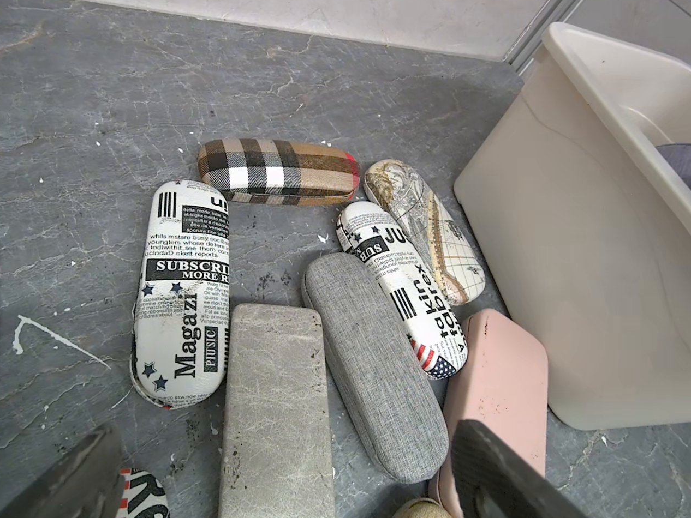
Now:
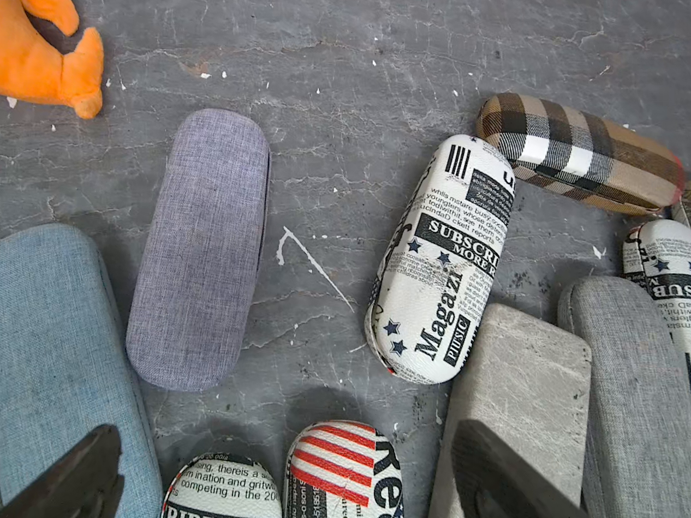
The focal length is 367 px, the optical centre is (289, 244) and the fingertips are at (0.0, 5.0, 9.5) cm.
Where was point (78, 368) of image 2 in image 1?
out of view
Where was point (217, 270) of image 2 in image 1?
out of view
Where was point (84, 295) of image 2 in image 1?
out of view
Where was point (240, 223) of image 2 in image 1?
out of view
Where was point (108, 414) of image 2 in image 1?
out of view
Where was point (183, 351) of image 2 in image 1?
out of view
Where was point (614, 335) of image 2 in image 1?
[335, 298]
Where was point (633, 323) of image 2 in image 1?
[346, 283]
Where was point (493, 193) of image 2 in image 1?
[205, 217]
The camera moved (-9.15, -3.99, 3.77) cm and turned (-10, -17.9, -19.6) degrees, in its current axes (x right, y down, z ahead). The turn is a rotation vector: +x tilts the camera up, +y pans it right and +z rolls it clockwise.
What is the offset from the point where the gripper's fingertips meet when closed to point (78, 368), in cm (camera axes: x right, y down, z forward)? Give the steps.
In image 1: out of view, so can't triangulate
Estimated depth ≈ 17.5 cm
Right of the camera ≈ -10.1 cm
Down from the camera ≈ 5.6 cm
From the fingertips = (right, down, depth) - fingertips = (-10.1, 5.6, 17.5) - (0.0, 5.0, 9.5) = (-10.1, 0.6, 8.0) cm
Between the fingers? no
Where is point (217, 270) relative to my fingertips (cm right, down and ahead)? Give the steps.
In image 1: out of view, so can't triangulate
Estimated depth ≈ 20.6 cm
Right of the camera = (x - centre x) * depth / focal length = (217 - 289) * 20.6 / 367 = -4.0 cm
Down from the camera = (y - centre y) * depth / focal length = (270 - 244) * 20.6 / 367 = 1.5 cm
From the fingertips = (right, down, depth) - fingertips = (-4.0, 1.5, 20.6) - (0.0, 5.0, 9.5) = (-4.0, -3.5, 11.1) cm
Between the fingers? no
